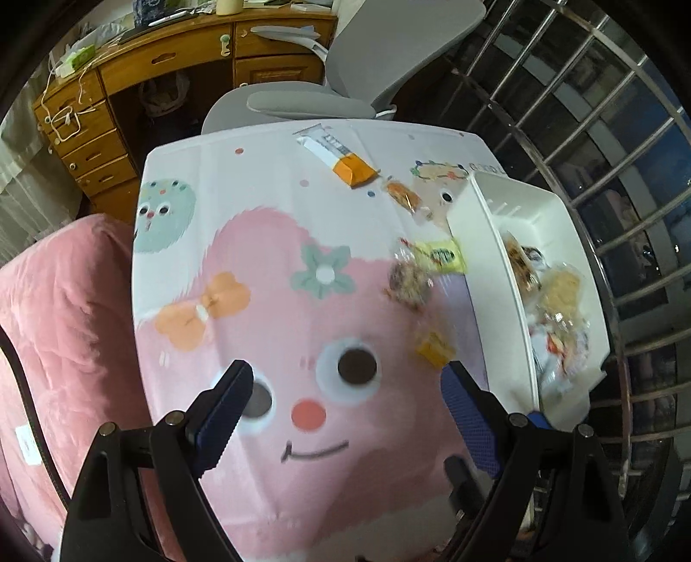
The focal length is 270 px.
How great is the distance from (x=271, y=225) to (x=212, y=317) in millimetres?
125

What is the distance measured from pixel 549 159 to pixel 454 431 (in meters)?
0.59

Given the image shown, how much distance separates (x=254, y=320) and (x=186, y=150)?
0.29m

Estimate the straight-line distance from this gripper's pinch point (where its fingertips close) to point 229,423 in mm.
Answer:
64

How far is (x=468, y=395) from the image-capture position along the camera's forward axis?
8.5 cm

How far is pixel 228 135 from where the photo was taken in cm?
32.9

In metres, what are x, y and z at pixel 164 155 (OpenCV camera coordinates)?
(-0.274, -0.210, 0.297)

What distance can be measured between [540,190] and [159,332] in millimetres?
567

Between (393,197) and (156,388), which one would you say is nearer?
(156,388)

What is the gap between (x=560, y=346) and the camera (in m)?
0.25

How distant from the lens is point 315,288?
28.4 centimetres

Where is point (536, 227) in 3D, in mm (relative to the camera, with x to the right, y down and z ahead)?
(371, -127, 404)

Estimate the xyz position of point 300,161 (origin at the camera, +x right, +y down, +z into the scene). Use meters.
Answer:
(-0.061, -0.185, 0.336)

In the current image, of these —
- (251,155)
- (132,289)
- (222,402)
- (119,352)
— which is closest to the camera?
(222,402)

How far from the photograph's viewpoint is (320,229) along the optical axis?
30.8cm

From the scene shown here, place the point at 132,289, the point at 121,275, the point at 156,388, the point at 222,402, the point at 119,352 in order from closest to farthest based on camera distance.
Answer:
1. the point at 222,402
2. the point at 156,388
3. the point at 132,289
4. the point at 119,352
5. the point at 121,275

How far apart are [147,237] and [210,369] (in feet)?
0.60

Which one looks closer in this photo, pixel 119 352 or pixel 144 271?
pixel 144 271

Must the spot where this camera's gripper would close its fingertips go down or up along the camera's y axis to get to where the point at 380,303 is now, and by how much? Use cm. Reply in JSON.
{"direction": "up", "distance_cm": 2.3}

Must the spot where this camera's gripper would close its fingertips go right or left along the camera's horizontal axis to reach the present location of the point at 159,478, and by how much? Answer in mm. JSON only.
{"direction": "left", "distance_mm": 48}

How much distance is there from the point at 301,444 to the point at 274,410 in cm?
4.5

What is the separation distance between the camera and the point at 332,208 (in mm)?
321

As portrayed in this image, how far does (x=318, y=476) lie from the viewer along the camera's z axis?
22.3 centimetres

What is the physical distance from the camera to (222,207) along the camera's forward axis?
0.953 ft

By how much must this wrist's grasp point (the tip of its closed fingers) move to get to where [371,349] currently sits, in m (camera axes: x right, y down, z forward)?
(0.029, 0.025, 0.146)

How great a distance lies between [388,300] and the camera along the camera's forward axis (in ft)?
0.98

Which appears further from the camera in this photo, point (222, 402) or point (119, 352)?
point (119, 352)
